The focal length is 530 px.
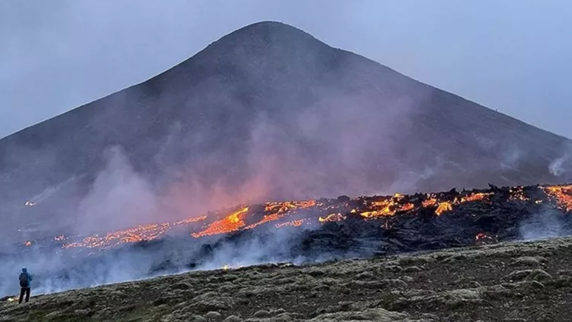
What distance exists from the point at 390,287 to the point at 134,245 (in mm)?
44033

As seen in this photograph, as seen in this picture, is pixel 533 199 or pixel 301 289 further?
pixel 533 199

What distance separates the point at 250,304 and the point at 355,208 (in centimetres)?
3960

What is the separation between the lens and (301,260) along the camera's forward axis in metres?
41.8

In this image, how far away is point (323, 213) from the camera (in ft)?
193

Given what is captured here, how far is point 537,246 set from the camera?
26022mm

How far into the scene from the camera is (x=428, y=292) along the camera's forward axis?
1768cm

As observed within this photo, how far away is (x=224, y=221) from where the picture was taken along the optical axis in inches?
2556

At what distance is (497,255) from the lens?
25.0m

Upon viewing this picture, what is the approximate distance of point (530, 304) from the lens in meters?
14.7

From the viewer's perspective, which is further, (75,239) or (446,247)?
(75,239)

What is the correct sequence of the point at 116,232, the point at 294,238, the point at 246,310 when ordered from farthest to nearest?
the point at 116,232 > the point at 294,238 > the point at 246,310

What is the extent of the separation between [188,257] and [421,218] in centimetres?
2170

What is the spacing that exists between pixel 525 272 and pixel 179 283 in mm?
16625

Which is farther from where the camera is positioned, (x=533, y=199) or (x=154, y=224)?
(x=154, y=224)

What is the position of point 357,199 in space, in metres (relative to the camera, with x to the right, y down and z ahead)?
(8.42, 4.48, 62.63)

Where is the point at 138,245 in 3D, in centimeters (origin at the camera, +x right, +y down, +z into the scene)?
(-1617, 928, 5862)

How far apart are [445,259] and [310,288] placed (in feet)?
25.3

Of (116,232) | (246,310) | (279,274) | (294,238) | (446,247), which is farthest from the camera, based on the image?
(116,232)

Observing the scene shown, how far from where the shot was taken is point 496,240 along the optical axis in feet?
134

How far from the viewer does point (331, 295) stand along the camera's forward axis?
66.4 feet

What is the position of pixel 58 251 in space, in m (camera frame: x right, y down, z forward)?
(-28.45, 11.31, 67.14)

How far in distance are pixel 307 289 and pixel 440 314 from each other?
8224 millimetres
